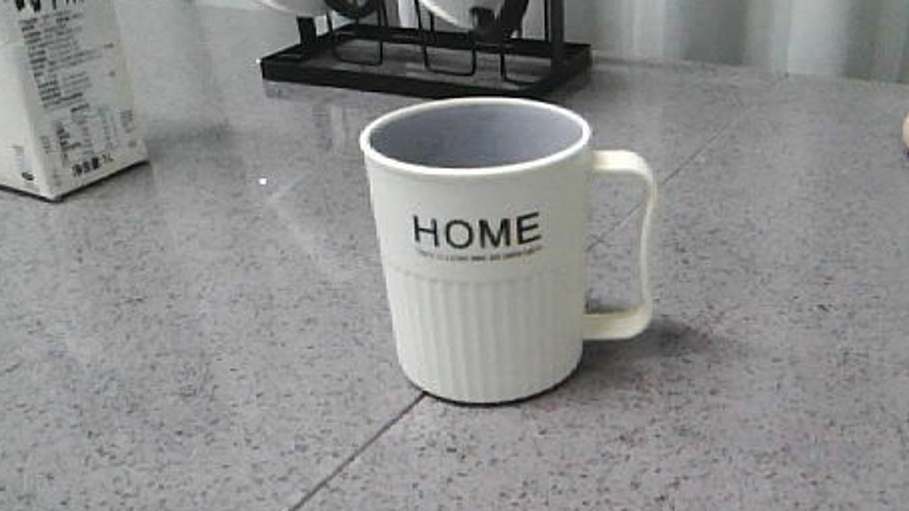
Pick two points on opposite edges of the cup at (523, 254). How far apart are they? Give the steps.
Real span: about 11.3 cm
Opposite edges: (497, 98), (546, 387)
Apparent span = sqrt((546 - 497)^2 + (387 - 98)^2) = 293 px
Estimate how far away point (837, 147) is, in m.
0.613
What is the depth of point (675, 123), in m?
0.654
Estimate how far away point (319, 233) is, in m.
0.514
